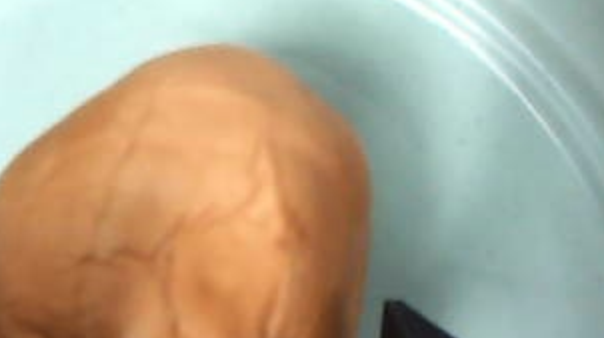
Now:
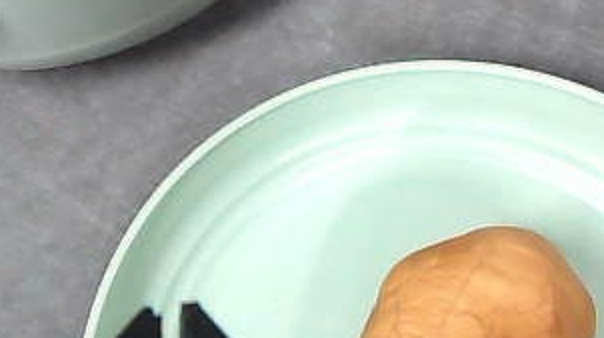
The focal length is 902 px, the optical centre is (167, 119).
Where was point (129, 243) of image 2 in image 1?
out of view
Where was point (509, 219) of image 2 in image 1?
[211, 26]
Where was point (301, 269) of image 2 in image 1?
out of view
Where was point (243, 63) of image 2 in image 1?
out of view
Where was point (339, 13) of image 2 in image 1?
out of view
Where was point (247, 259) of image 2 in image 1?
out of view
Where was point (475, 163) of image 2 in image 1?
out of view
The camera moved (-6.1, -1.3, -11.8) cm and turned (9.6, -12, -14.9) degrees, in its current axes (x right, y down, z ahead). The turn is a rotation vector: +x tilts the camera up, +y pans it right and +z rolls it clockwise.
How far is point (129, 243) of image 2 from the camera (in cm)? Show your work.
Match in image 1: out of view, so can't triangulate
Depth by eye ≈ 28.2 cm
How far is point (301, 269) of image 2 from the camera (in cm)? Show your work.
Match in image 1: out of view, so can't triangulate
Depth by eye ≈ 28.7 cm
